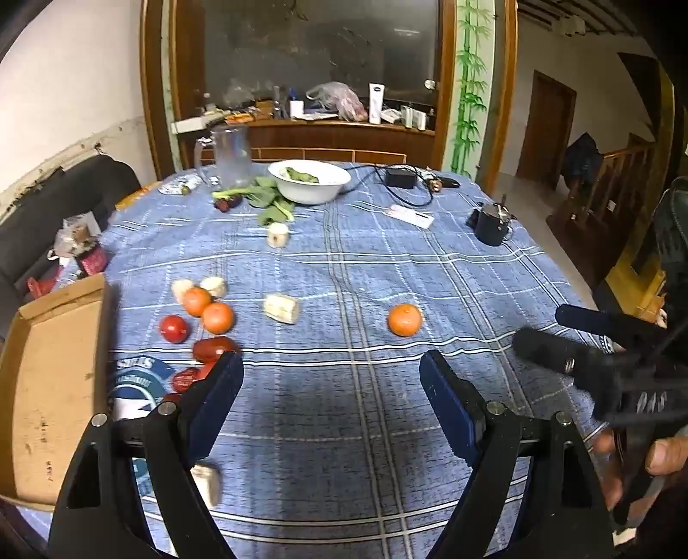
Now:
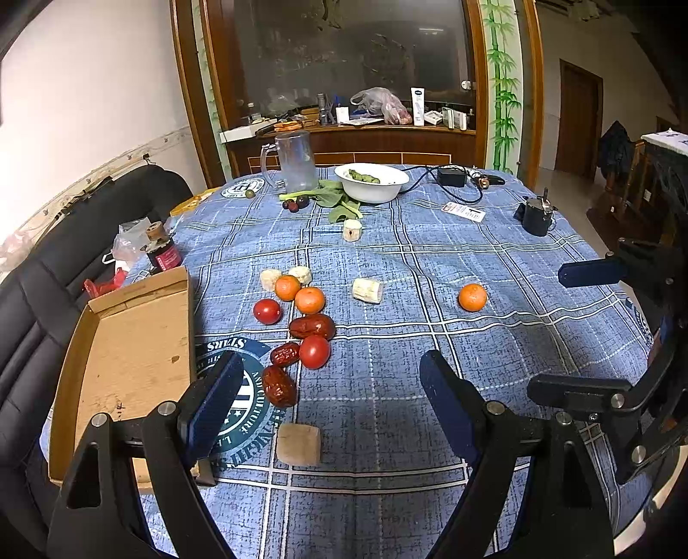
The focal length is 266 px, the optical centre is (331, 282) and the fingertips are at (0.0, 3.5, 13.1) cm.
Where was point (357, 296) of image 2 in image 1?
[269, 315]
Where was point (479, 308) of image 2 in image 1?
[412, 333]
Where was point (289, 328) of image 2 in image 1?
[193, 349]
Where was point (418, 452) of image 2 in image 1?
[325, 502]
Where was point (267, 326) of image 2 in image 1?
[174, 344]
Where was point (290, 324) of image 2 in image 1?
[194, 345]
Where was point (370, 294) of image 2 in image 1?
[282, 314]
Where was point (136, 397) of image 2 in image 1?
[56, 415]
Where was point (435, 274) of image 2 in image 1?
[364, 290]
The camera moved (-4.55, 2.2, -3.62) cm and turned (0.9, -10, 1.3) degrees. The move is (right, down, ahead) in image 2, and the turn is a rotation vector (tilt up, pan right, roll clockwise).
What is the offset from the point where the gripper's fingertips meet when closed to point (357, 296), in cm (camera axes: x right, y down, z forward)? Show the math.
Same point in image 1: (269, 315)
Lens distortion: small
With the camera's turn undone = (269, 315) rotated by (-0.9, 10, -1.3) degrees = (317, 319)
Parallax in x = 317 - 357 = -40 px
Pixels from centre = 317 - 331 = -14 px
Depth = (focal length * move right - pixels from centre * move ahead) / parallax = (266 * (-4.55) - (-14) * (-3.62)) / (-40) = (-1210.3 - 50.68) / (-40) = -1260.98 / (-40) = 31.5 cm
Right of the camera = (x - centre x) * depth / focal length = (357 - 331) * 31.5 / 266 = 3.1 cm
Down from the camera = (y - centre y) * depth / focal length = (296 - 282) * 31.5 / 266 = 1.7 cm
Offset = (right, down, depth) - fingertips = (3.1, 1.7, 31.5) - (0.0, 3.5, 13.1) = (3.1, -1.8, 18.4) cm
Would closing now pinch that exact spot? no
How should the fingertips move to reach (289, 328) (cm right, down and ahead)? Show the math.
Same point in image 1: (193, 349)
Lens distortion: too large to triangulate
Depth: about 27.2 cm
Right of the camera = (x - centre x) * depth / focal length = (289 - 331) * 27.2 / 266 = -4.3 cm
Down from the camera = (y - centre y) * depth / focal length = (328 - 282) * 27.2 / 266 = 4.7 cm
Offset = (right, down, depth) - fingertips = (-4.3, 4.7, 27.2) - (0.0, 3.5, 13.1) = (-4.3, 1.2, 14.1) cm
Would closing now pinch that exact spot? no
